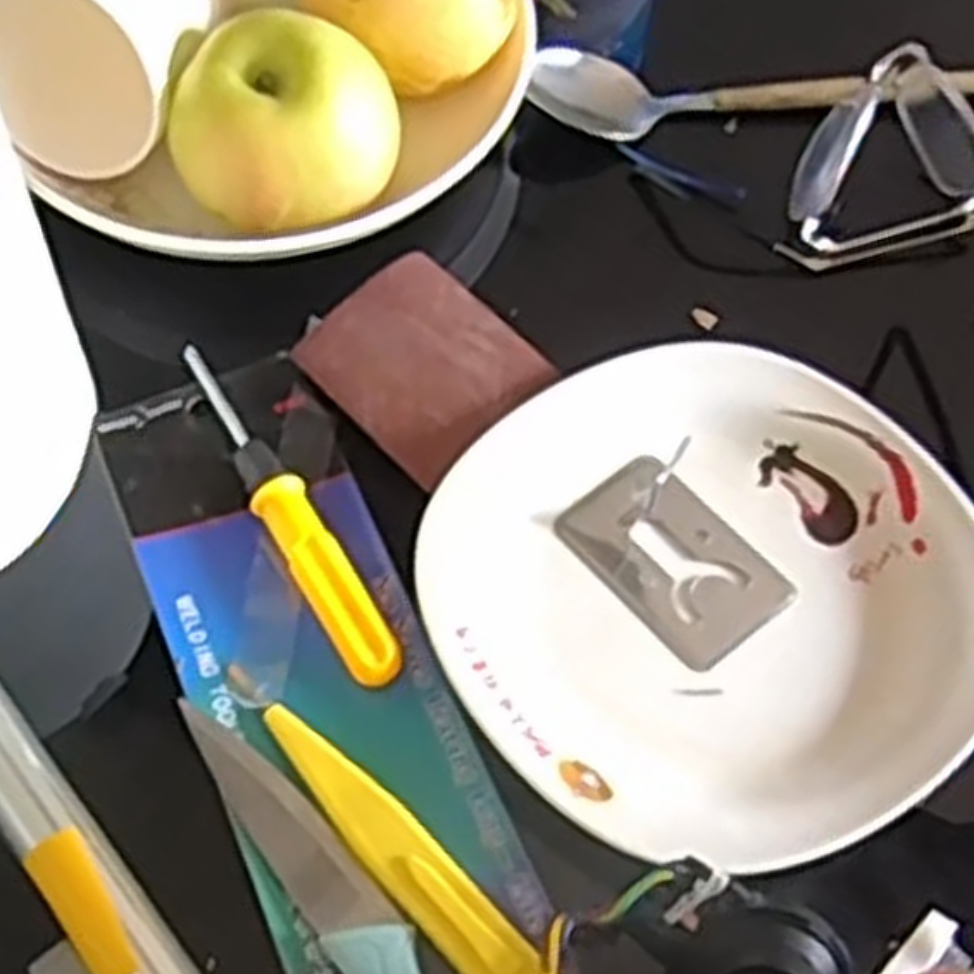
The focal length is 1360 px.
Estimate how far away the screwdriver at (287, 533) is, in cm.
43.9
